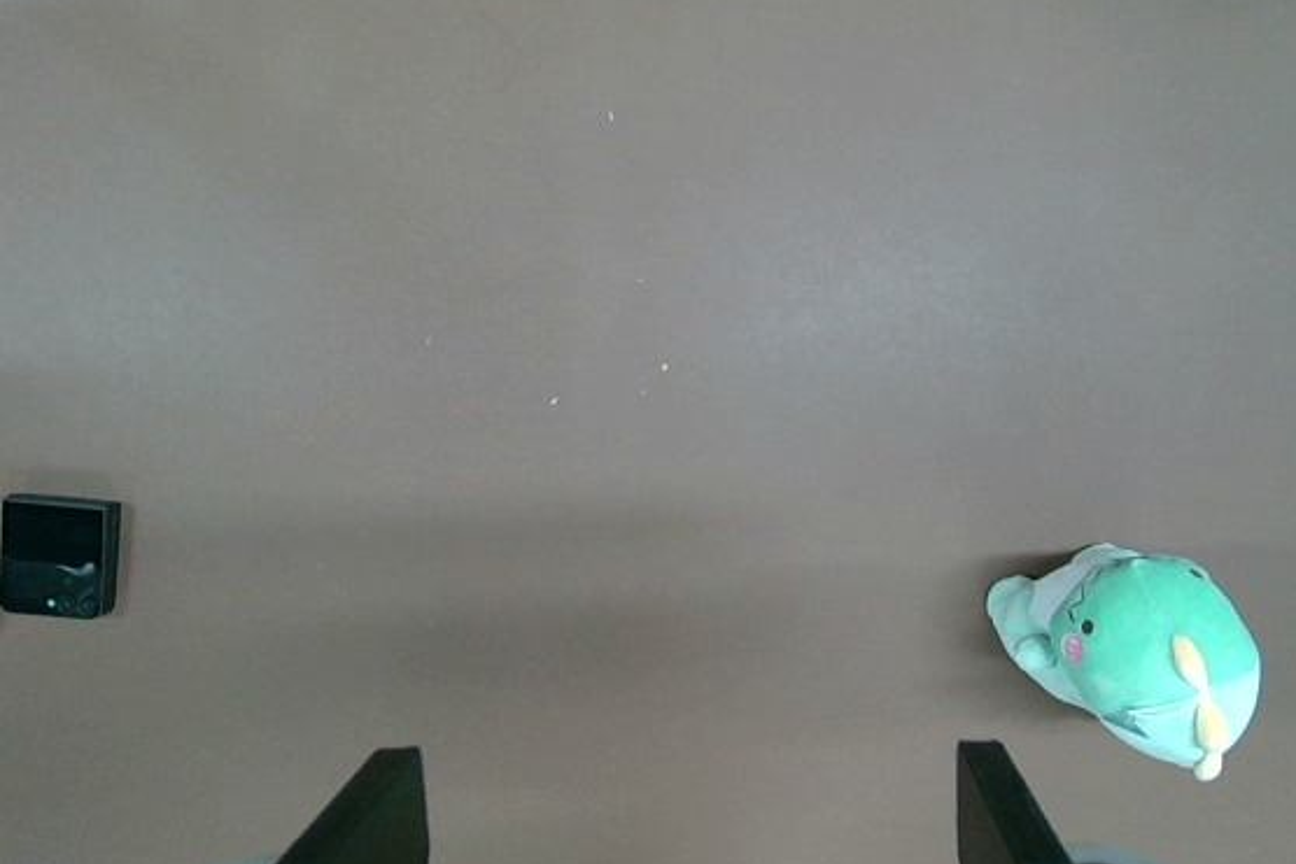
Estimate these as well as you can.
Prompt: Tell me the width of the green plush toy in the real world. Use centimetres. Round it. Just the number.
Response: 10

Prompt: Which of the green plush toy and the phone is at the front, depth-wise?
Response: green plush toy

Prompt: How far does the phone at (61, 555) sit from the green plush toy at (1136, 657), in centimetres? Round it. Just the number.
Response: 71

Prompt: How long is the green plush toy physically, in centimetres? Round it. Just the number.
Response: 15

